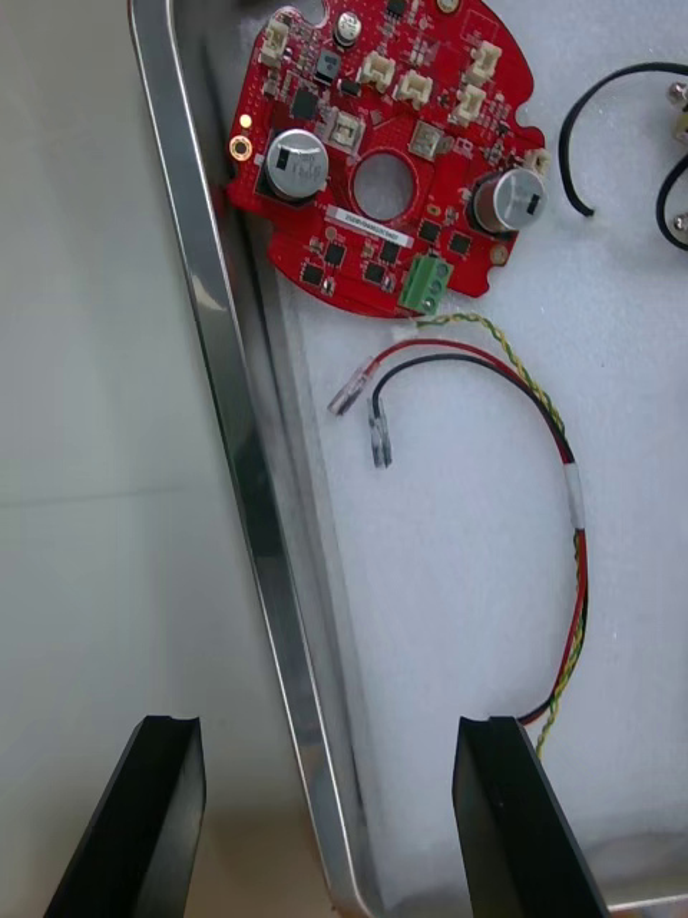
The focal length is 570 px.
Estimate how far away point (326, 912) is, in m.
0.239
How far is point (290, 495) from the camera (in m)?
0.181
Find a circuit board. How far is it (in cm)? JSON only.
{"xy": [450, 93], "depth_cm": 15.7}
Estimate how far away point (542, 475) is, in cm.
19.4
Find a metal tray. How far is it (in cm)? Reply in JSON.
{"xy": [192, 68], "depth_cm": 15.0}
